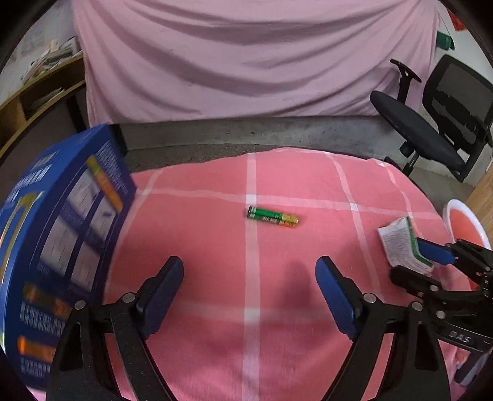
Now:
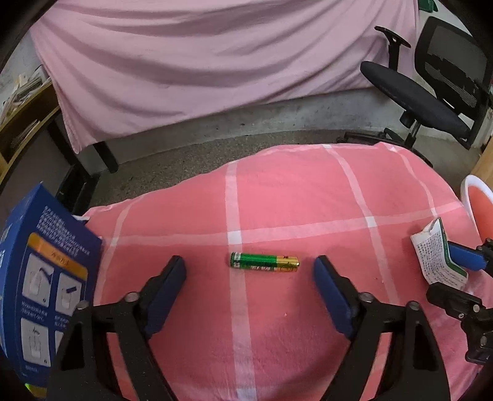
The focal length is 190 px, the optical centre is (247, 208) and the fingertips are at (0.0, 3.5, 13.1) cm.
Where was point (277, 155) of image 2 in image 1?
[287, 152]
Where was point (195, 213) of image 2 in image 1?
[222, 179]
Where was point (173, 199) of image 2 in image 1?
[201, 168]
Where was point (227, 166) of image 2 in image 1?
[247, 154]
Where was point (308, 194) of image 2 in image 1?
[308, 179]
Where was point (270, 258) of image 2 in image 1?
[277, 214]
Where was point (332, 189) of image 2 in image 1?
[326, 180]
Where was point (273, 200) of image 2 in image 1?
[282, 180]
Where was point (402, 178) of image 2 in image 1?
[385, 184]
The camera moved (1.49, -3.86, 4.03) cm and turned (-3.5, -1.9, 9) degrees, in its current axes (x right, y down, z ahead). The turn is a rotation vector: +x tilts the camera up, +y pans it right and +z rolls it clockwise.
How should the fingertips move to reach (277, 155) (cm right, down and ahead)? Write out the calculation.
Same point in image 1: (287, 152)
Lens distortion: too large to triangulate
Estimated depth ≈ 17.2 cm
Right of the camera = (x − centre x) × depth / focal length = (277 − 247) × 17.2 / 190 = 2.7 cm
Down from the camera = (y − centre y) × depth / focal length = (155 − 208) × 17.2 / 190 = -4.8 cm
Offset = (right, down, depth) − fingertips = (2.7, -4.8, 17.2) − (0.0, 3.5, 13.1) = (2.7, -8.3, 4.1) cm
Is that point where the fingertips would close? no
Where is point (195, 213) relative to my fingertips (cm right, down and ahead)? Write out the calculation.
Same point in image 1: (222, 179)
Lens distortion: small
With the camera's turn undone = (222, 179) rotated by (3.5, 1.9, -9) degrees = (223, 171)
Parallax in y = 171 − 213 = -42 px
Pixels from centre = 171 − 208 = -37 px
Depth = (focal length × move down − pixels from centre × move ahead) / parallax = (190 × (-3.86) − (-37) × 4.03) / (-42) = (-733.4 − (-149.11)) / (-42) = -584.29 / (-42) = 13.9 cm
Right of the camera = (x − centre x) × depth / focal length = (195 − 247) × 13.9 / 190 = -3.8 cm
Down from the camera = (y − centre y) × depth / focal length = (213 − 208) × 13.9 / 190 = 0.4 cm
Offset = (right, down, depth) − fingertips = (-3.8, 0.4, 13.9) − (0.0, 3.5, 13.1) = (-3.8, -3.1, 0.8) cm
Is that point where the fingertips would close? no
